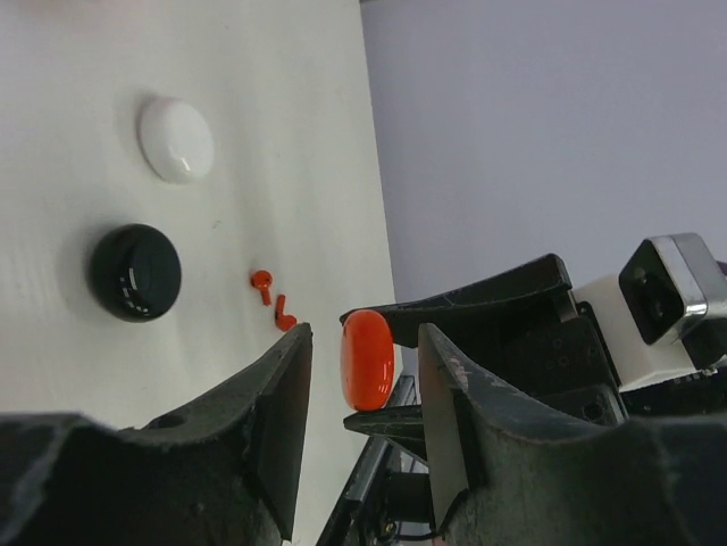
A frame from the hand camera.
[request] How far does the camera sit from the red earbuds located at column 264, row 280, in mm? Answer in a sentence.
[reply] The depth of the red earbuds located at column 264, row 280 is 342 millimetres.
[request] Measure how much further back the spot at column 333, row 48 is relative to the counter located at column 114, row 364. Use mm. Answer in a sentence.
[reply] Seen from the camera, the spot at column 333, row 48 lies further off than the counter located at column 114, row 364 by about 367 millimetres.
[request] Does the spot at column 260, row 234 or the spot at column 102, row 346 sit farther from the camera? Answer in a sentence.
[reply] Of the two, the spot at column 260, row 234 and the spot at column 102, row 346, the farther is the spot at column 260, row 234.
[request] How far apart are the red earbuds located at column 264, row 280 and the counter located at column 114, row 364 in real space, point to point, in mm? Reply in plain English.
[reply] Straight-line distance, the red earbuds located at column 264, row 280 to the counter located at column 114, row 364: 141 millimetres.
[request] What distance separates the spot at column 88, row 242 from the camera, in mm? Answer in a sentence.
[reply] As far as I can tell, the spot at column 88, row 242 is 205 millimetres from the camera.
[request] Checking: how far is the spot at column 69, row 311 from my camera right now, in mm? Answer in a sentence.
[reply] Looking through the camera, the spot at column 69, row 311 is about 193 millimetres away.
